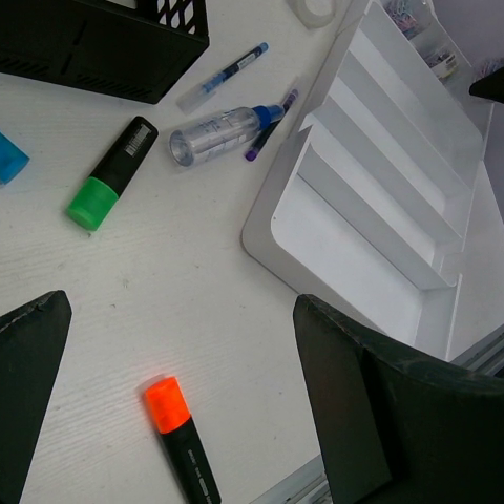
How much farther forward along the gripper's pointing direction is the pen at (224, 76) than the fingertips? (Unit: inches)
11.9 inches along the approach axis.
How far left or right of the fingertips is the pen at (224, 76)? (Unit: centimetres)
3.1 centimetres right to line up with the pen at (224, 76).
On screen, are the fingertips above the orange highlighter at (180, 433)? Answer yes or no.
Yes.
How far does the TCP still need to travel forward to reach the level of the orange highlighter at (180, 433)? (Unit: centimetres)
Estimated 0.9 centimetres.
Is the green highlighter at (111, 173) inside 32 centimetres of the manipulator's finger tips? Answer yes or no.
yes
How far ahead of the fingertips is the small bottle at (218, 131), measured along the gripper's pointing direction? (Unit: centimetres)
Estimated 22.7 centimetres.
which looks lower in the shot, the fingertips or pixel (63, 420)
Pixel (63, 420) is lower in the shot.
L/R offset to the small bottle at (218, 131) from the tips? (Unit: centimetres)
Just about 2.4 centimetres right.
